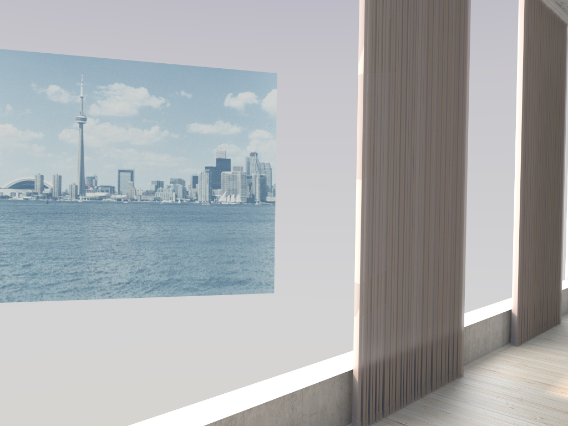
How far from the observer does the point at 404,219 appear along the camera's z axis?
255cm

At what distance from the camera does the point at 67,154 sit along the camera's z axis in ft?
96.6

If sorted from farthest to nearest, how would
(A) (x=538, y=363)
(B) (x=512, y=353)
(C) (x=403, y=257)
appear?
(B) (x=512, y=353) → (A) (x=538, y=363) → (C) (x=403, y=257)

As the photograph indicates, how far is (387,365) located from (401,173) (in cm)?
97

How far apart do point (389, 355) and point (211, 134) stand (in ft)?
99.2

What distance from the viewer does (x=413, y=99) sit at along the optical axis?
8.47ft

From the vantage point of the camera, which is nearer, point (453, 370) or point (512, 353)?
point (453, 370)

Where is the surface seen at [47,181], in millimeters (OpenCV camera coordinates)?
(-14035, -1892, 29183)

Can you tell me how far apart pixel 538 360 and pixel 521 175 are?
1346 mm

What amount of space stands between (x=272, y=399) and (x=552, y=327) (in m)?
3.36

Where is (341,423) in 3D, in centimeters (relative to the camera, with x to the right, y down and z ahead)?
(27, 100, 233)

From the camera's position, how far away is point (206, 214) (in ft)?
104

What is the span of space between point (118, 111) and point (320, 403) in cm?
3063

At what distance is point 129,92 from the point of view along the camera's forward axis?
3031 centimetres

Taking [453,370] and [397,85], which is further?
[453,370]

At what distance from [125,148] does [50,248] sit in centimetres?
742

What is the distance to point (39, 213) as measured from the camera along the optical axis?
95.5 ft

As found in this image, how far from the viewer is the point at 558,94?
4.33 metres

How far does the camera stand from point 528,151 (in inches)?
151

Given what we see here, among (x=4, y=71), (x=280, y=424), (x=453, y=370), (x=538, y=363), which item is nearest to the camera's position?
(x=280, y=424)

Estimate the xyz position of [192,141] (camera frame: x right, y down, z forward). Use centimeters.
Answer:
(-582, -458, 3139)

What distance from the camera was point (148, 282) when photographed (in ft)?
101
